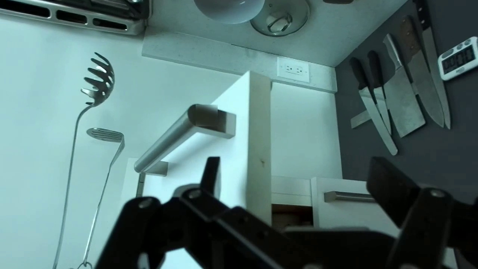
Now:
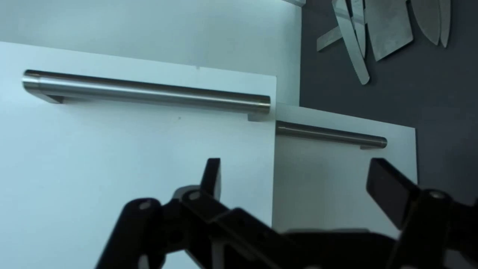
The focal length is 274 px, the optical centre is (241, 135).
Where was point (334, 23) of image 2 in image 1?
[362, 108]
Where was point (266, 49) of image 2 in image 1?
[310, 129]
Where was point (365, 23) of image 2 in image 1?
[387, 109]
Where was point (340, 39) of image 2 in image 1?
[369, 120]
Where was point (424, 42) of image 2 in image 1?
[434, 125]
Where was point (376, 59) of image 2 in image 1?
[400, 136]
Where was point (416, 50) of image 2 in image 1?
[429, 130]
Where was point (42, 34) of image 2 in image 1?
[158, 136]
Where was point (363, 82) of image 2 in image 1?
[393, 153]
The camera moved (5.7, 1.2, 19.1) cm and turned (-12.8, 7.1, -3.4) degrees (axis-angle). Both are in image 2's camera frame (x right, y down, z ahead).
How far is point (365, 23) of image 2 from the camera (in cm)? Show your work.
In image 1: (387, 109)
Lens distortion: small
Without the rotation = (387, 109) rotated by (12.8, -7.1, 3.4) degrees = (354, 56)
Disparity in y = 56 - 23 = 33 px
Pixels from centre = 56 - 135 = -79 px
Depth = (focal length * move down - pixels from centre * move ahead) / disparity = (274 * 1.2 - (-79) * 19.1) / 33 = (328.8 - (-1508.9)) / 33 = 1837.7 / 33 = 55.7 cm
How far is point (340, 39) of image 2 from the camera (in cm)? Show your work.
In image 1: (369, 120)
Lens distortion: small
Without the rotation = (369, 120) rotated by (12.8, -7.1, 3.4) degrees = (336, 66)
Disparity in y = 66 - 39 = 27 px
Pixels from centre = 66 - 135 = -69 px
Depth = (focal length * move down - pixels from centre * move ahead) / disparity = (274 * 1.2 - (-69) * 19.1) / 27 = (328.8 - (-1317.9)) / 27 = 1646.7 / 27 = 61.0 cm
